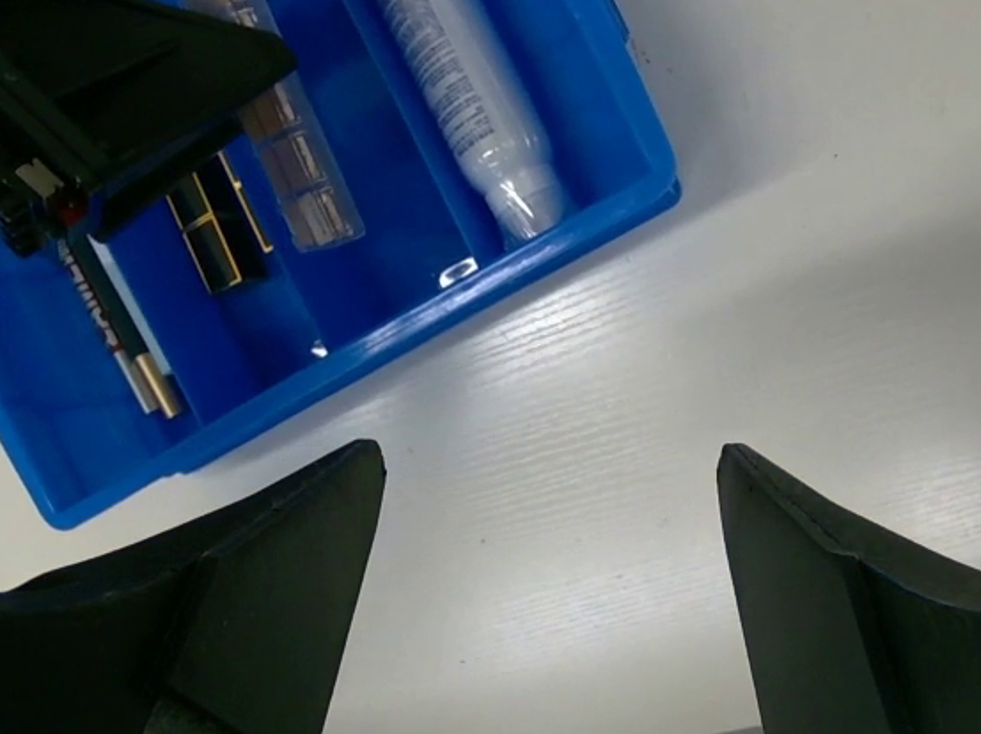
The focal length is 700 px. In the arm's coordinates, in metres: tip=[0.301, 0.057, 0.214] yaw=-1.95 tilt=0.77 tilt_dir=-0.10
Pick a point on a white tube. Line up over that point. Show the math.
White tube: at (439, 20)
Where the gripper would land: (671, 356)
Offset right in the picture: about -0.094 m
Offset up in the picture: about 0.147 m
Picture right, in the arm's axes = (cos(yaw), sin(yaw)) = (cos(-1.95), sin(-1.95)) = (-0.370, -0.929)
Picture up, in the arm's axes = (-sin(yaw), cos(yaw)) = (0.929, -0.370)
Move = offset right * picture right + offset up * picture up = -0.094 * (-0.370, -0.929) + 0.147 * (0.929, -0.370) = (0.171, 0.033) m
Target = tip + move = (0.301, 0.057) + (0.171, 0.033) = (0.472, 0.090) m
Distance to move = sqrt(0.171^2 + 0.033^2) = 0.174 m
Lined up to begin with (within 0.02 m)? 0.174 >= 0.02, so no
